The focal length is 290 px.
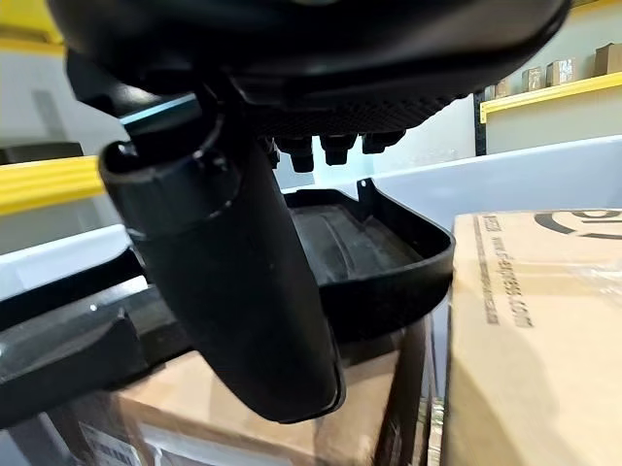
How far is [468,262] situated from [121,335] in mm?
189

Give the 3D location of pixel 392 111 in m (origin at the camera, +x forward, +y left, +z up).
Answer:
(0.059, -0.016, 0.026)

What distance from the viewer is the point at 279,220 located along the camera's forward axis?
62 millimetres

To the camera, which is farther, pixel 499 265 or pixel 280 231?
pixel 499 265

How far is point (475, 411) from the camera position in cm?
8.8

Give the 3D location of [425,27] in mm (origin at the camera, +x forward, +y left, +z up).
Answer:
(39, -15, 29)

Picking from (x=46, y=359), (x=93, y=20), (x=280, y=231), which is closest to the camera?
(x=93, y=20)

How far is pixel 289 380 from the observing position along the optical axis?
7.4 centimetres

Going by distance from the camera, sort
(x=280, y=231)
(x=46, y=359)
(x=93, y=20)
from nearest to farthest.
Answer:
(x=93, y=20)
(x=280, y=231)
(x=46, y=359)

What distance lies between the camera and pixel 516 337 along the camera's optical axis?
4.32 inches

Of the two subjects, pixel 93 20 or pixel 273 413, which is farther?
pixel 273 413

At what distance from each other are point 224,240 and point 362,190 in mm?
263

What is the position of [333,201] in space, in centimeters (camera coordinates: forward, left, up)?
(38.3, -3.1, 5.3)

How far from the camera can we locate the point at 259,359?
0.226 ft

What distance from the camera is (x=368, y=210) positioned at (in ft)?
0.994

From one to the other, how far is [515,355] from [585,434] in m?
0.028

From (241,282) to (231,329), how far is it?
1.2 cm

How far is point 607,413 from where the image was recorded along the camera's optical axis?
0.265ft

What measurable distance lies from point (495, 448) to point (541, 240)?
5.64 inches

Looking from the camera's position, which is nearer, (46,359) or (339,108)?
(339,108)

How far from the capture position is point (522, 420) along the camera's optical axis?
3.31 inches

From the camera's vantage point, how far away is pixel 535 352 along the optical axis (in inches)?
4.05
